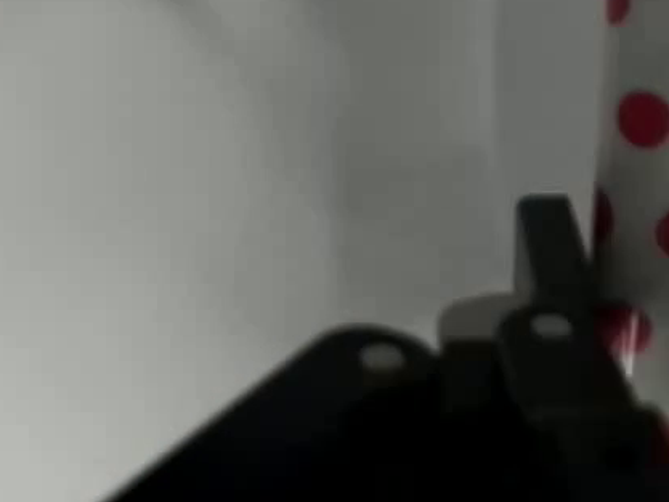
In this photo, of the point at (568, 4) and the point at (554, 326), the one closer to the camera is the point at (554, 326).
